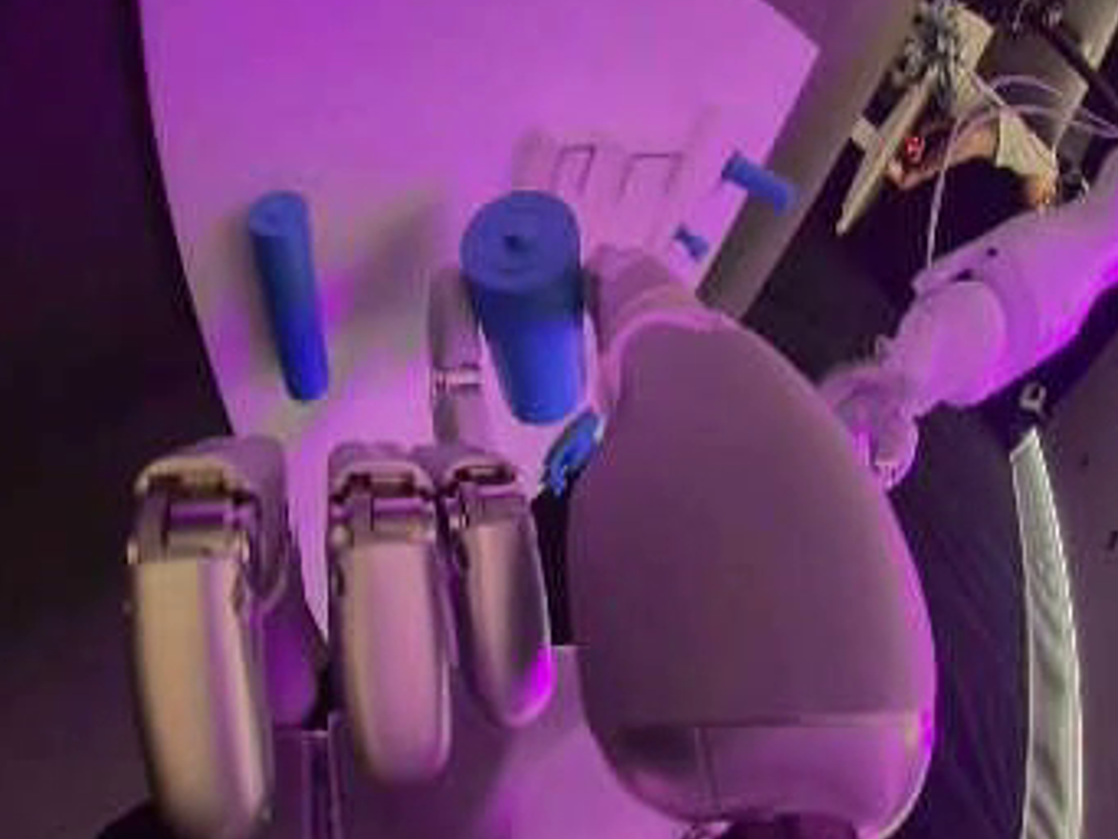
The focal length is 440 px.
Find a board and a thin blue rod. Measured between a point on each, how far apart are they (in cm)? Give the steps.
Board: pixel (368, 8), depth ≈ 7.6 cm
Thin blue rod: pixel (286, 293), depth ≈ 8.9 cm
Difference in the image plane ≈ 5.2 cm
Depth difference = 8.9 - 7.6 = 1.3 cm
Total distance = sqrt(difference in the image plane^2 + depth difference^2) = sqrt(5.2^2 + 1.3^2) = 5.4 cm
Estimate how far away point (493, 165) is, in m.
0.132
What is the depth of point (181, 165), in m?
0.066
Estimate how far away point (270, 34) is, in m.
0.065
